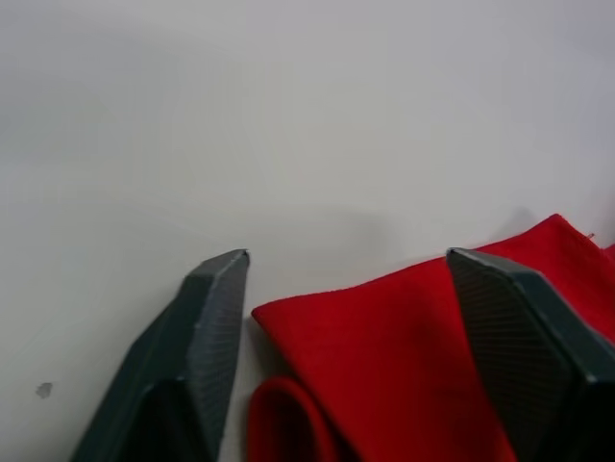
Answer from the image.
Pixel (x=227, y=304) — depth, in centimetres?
about 7.6 cm
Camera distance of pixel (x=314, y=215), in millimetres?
about 117 mm
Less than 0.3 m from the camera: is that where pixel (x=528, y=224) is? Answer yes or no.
yes
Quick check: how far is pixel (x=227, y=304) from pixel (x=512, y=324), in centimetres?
about 5.5 cm
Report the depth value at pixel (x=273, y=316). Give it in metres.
about 0.090 m
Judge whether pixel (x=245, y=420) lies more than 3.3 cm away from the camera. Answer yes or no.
yes
